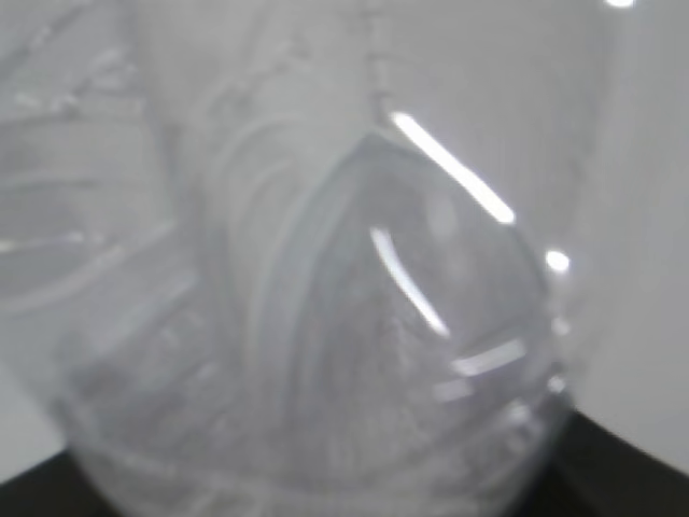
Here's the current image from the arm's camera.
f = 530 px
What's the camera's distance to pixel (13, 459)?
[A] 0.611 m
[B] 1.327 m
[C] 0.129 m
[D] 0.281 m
D
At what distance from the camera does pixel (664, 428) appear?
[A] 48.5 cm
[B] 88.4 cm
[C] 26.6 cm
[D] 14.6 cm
C
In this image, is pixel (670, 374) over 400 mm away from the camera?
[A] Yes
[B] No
B
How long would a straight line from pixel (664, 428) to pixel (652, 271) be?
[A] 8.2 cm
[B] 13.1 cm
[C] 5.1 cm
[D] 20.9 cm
A
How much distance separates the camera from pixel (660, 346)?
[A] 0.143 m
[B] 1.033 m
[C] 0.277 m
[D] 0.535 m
C
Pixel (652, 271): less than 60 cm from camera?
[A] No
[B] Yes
B
